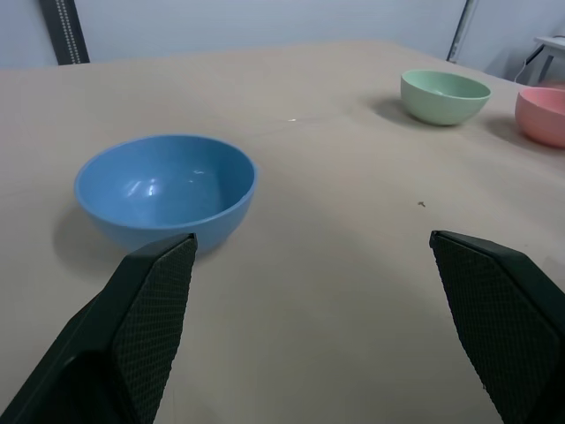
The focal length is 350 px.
**Question:** From the camera, how far is point 141,194? (Unit: centimeters)
**Answer:** 28.4

**Question:** How long would a straight line from point 478,268 to point 552,312 be? (Unit: centimeters)
**Answer:** 1.9

**Question:** What's the depth to point 478,268? (Unit: centimeters)
**Answer:** 8.0

